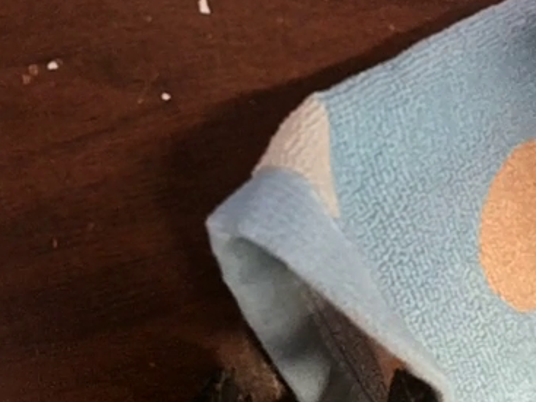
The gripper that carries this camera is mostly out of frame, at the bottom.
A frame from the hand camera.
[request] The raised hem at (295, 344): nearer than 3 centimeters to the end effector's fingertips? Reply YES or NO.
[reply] YES
